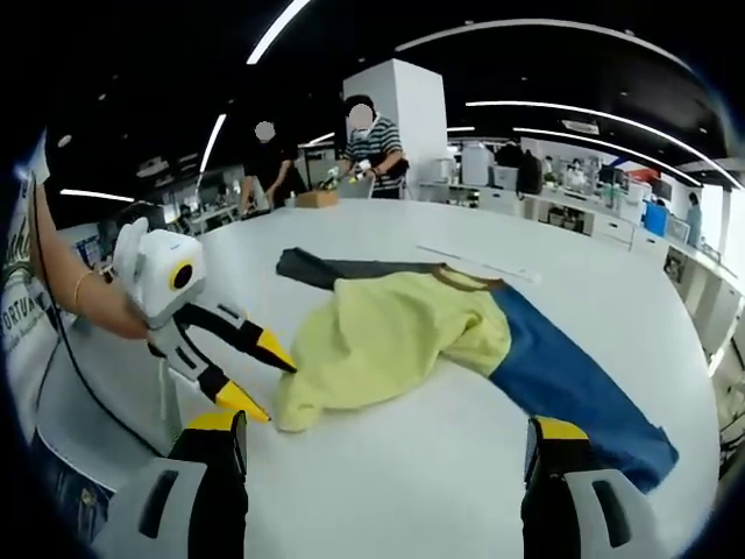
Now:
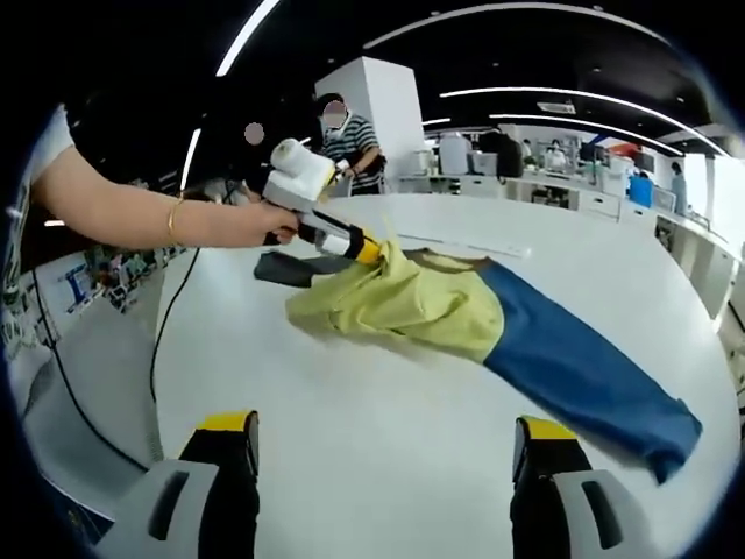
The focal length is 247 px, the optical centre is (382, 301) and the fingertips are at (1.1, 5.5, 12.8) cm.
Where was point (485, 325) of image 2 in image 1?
[494, 343]
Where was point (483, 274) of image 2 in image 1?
[495, 295]
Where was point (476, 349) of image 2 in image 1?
[484, 364]
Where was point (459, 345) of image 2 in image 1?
[469, 359]
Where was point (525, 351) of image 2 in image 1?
[527, 370]
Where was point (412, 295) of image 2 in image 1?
[429, 309]
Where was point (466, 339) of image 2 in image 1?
[475, 354]
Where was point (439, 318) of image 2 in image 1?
[453, 335]
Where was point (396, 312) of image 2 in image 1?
[413, 325]
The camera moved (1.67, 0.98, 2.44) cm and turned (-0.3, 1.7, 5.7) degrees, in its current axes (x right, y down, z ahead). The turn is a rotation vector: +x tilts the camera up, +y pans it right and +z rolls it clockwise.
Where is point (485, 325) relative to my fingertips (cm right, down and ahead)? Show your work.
Same point in image 1: (494, 343)
Lens distortion: small
With the camera's turn undone = (494, 343) rotated by (0.3, -1.7, -5.7) degrees = (489, 330)
Parallax in y = 330 - 325 = 5 px, too small to triangulate
Depth ≈ 22.2 cm
Right of the camera ≈ 9.9 cm
Down from the camera ≈ 2.3 cm
Offset = (right, down, depth) - fingertips = (9.9, 2.3, 22.2) - (1.1, 5.5, 12.8) = (8.8, -3.2, 9.4) cm
Would closing now pinch that exact spot? no
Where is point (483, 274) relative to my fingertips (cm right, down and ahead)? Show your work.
Same point in image 1: (495, 295)
Lens distortion: small
With the camera's turn undone = (495, 295) rotated by (0.3, -1.7, -5.7) degrees = (485, 283)
Parallax in y = 283 - 274 = 9 px, too small to triangulate
Depth ≈ 33.3 cm
Right of the camera ≈ 14.5 cm
Down from the camera ≈ -4.0 cm
Offset = (right, down, depth) - fingertips = (14.5, -4.0, 33.3) - (1.1, 5.5, 12.8) = (13.4, -9.5, 20.5) cm
Would closing now pinch that exact spot? no
